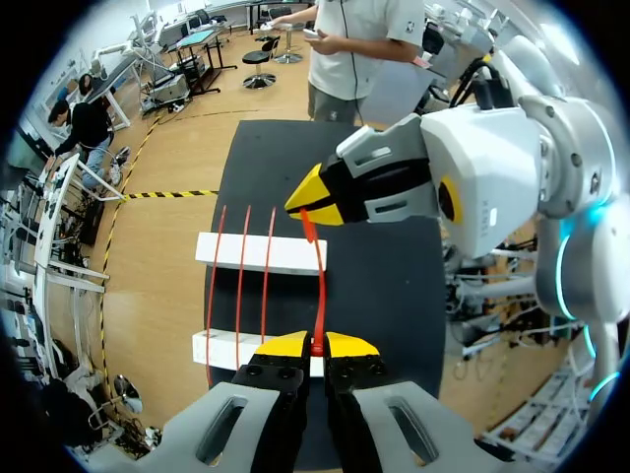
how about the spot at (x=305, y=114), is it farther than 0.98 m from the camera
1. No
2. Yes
2. Yes
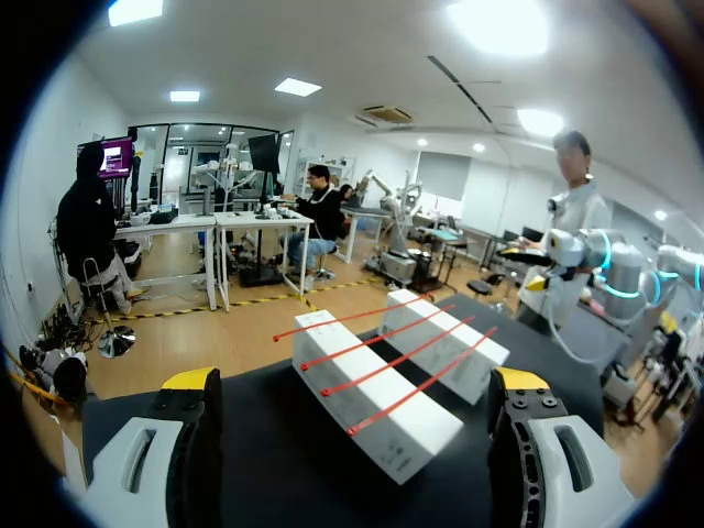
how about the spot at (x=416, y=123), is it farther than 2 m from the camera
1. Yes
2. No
1. Yes
